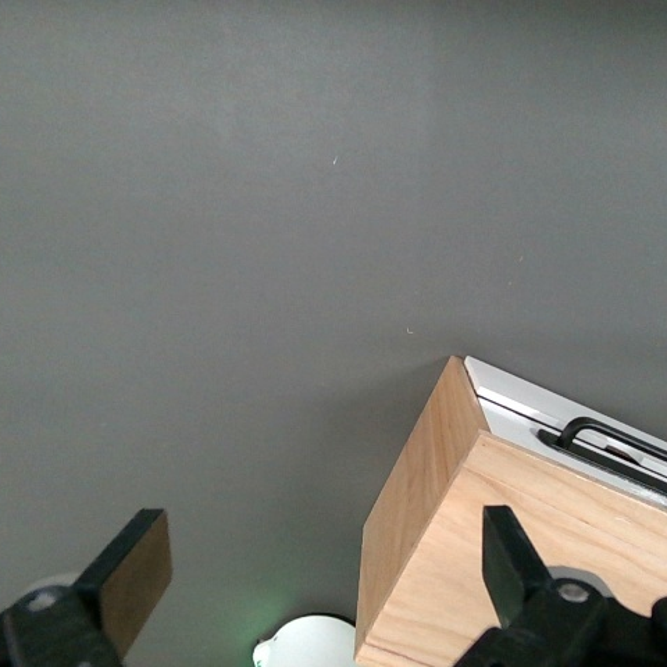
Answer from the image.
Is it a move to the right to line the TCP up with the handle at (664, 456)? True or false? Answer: true
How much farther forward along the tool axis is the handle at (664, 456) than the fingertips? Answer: That'd be 32.7 cm.
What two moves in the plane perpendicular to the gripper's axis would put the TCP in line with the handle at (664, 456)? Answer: Go 29.2 cm to the right and 7.5 cm down.
